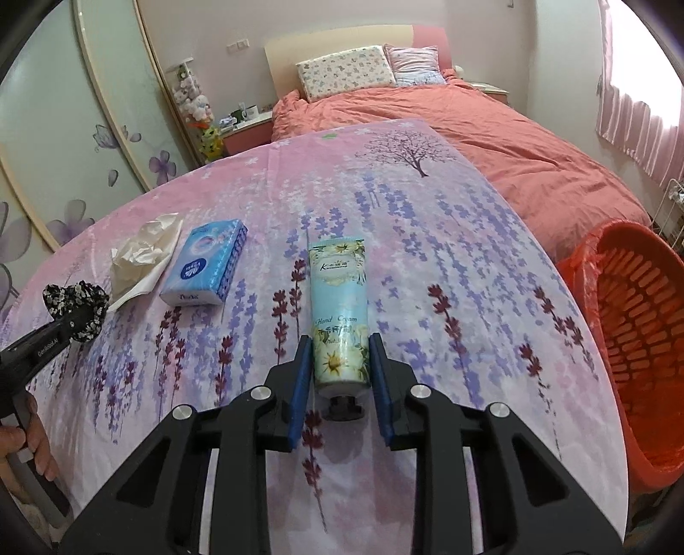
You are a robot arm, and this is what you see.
Prompt: need distance the spot at column 429, row 61 to the spot at column 431, row 143
(Unit: centimeters) Roughly is fine.
Response: roughly 204cm

Prompt: Depth estimate for the spot at column 431, row 143, please. (Unit: centimeters) Roughly is fine.
Response: Looks like 27cm.

Prompt: Camera-to-spot at column 343, row 135 range in centimeters? Roughly is fine.
Response: It's roughly 32cm from the lens.

Prompt: please estimate depth for the spot at column 357, row 440
(Unit: centimeters) Roughly is fine.
Response: I'd say 10cm.

